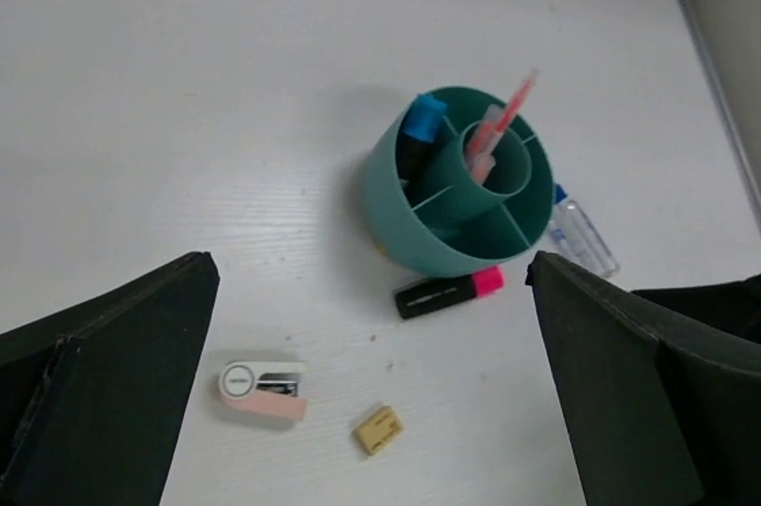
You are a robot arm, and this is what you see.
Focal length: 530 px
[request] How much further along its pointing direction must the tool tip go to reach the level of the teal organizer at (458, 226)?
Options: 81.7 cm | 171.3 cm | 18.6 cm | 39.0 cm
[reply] 18.6 cm
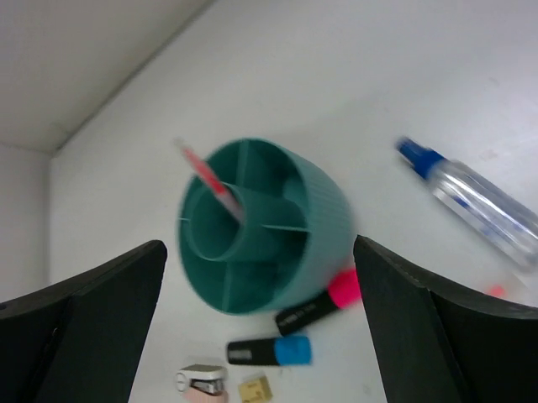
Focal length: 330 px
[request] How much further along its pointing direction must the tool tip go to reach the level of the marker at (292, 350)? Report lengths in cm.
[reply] 1.3 cm.
